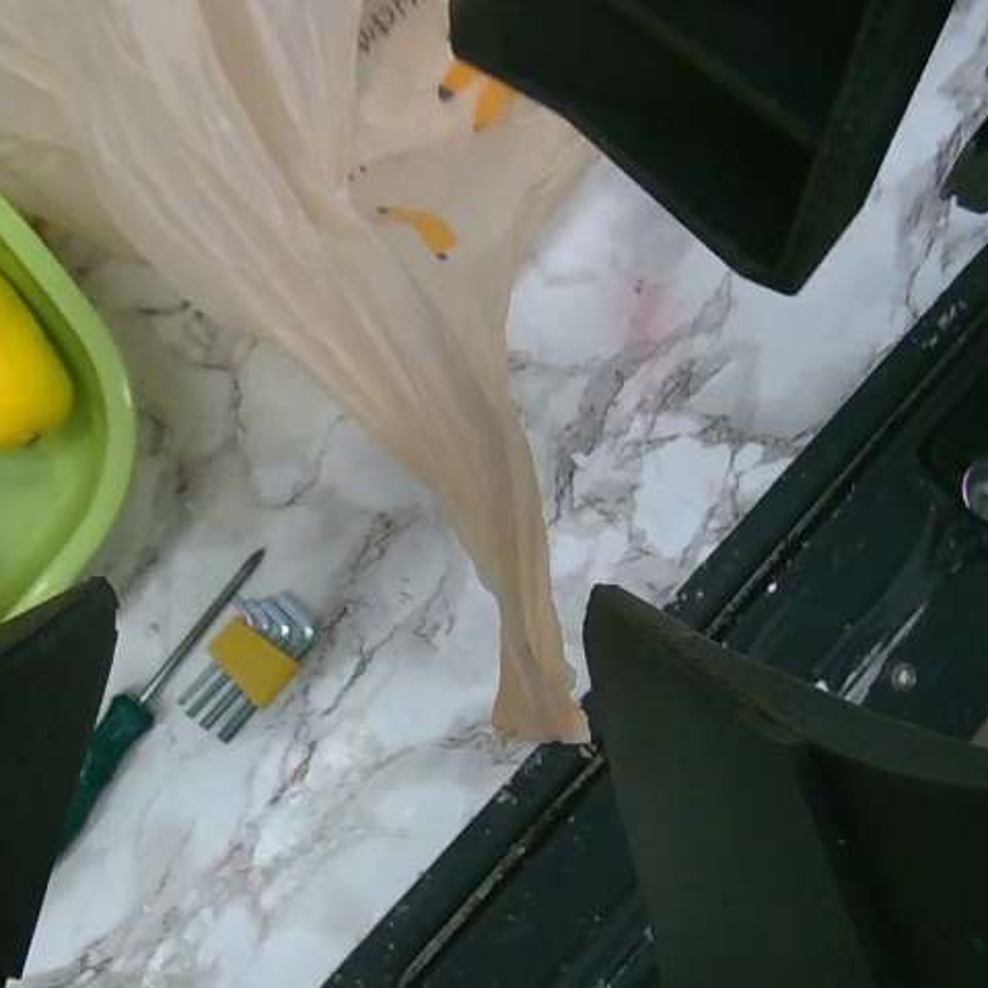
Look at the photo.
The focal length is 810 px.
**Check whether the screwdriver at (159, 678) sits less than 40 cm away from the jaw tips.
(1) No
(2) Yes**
(2) Yes

